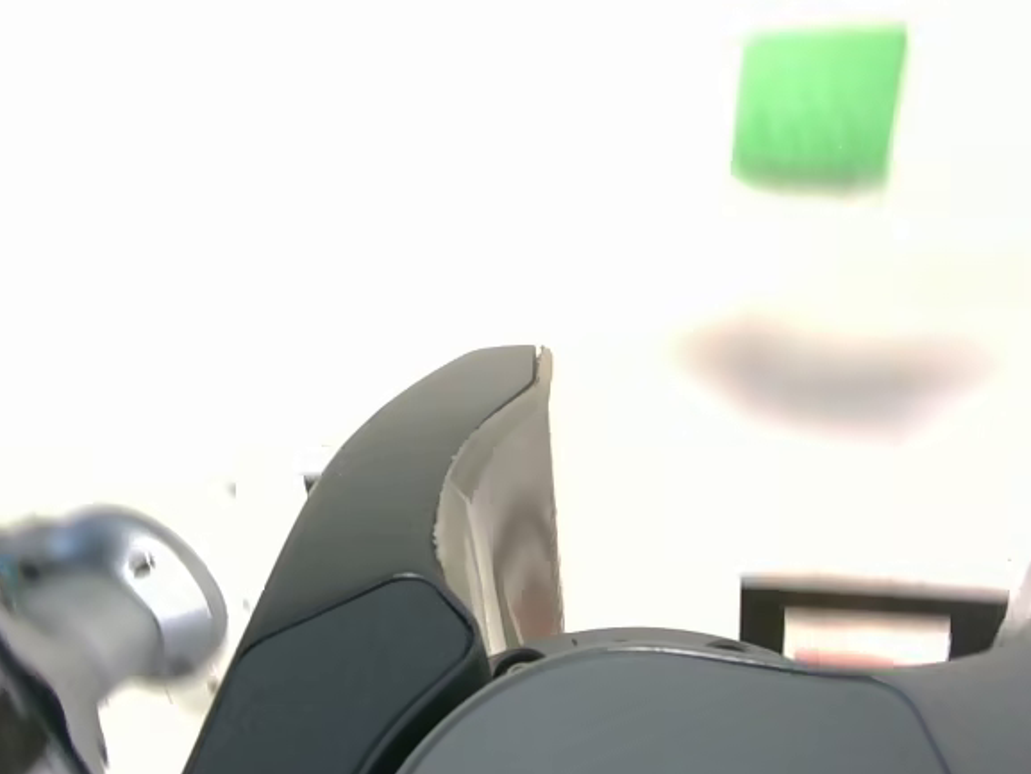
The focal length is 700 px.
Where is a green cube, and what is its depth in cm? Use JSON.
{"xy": [819, 106], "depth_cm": 21.3}
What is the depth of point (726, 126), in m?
0.224
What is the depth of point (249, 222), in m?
0.276
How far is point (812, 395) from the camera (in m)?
0.250
